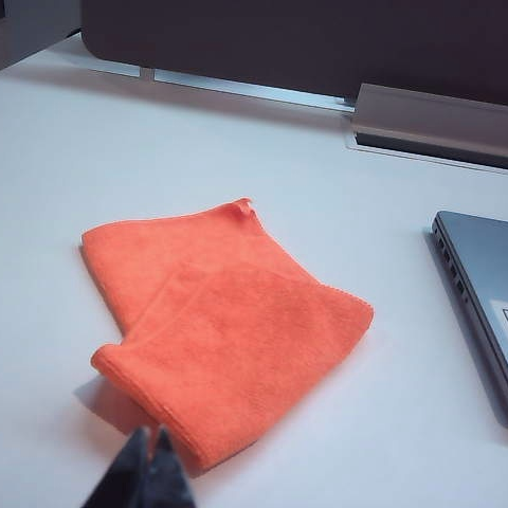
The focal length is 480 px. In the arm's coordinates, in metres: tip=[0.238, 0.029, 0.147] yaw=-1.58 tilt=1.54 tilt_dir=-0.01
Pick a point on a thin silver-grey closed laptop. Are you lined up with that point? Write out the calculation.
Thin silver-grey closed laptop: at (490, 297)
Spot straight below the gripper: below the image
Gap right in the image ≈ 0.223 m
Gap up in the image ≈ 0.219 m
Image right, in the arm's axes = (cos(yaw), sin(yaw)) = (cos(-1.58), sin(-1.58)) = (-0.009, -1.000)
Image up, in the arm's axes = (-sin(yaw), cos(yaw)) = (1.000, -0.009)
Move = gap right · image right + gap up · image up = 0.223 · (-0.009, -1.000) + 0.219 · (1.000, -0.009) = (0.217, -0.225) m
New position = tip + move = (0.238, 0.029) + (0.217, -0.225) = (0.455, -0.196) m
Distance to move = √(0.217² + (-0.225)²) = 0.313 m
Lined up (within 0.02 m)? 0.313 ≥ 0.02, so no
